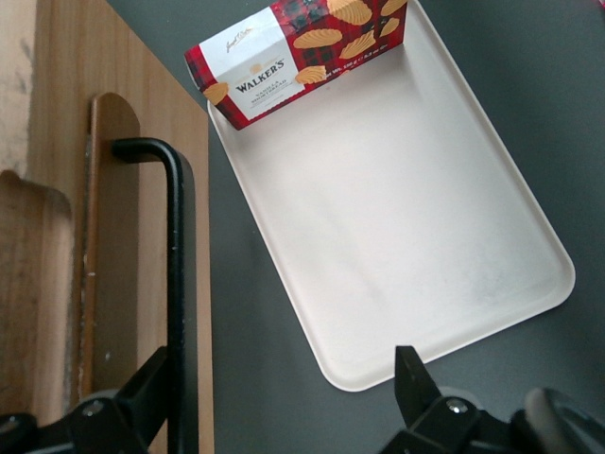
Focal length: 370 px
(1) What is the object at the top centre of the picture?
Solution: It is a red tartan box of Walker's biscuits.
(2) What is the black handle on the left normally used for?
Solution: It is normally used for gripping and pulling, or moving, the object to which it is attached.
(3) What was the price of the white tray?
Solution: The price of the white tray cannot be determined from the photo.
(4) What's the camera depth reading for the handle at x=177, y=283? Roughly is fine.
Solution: 14 cm
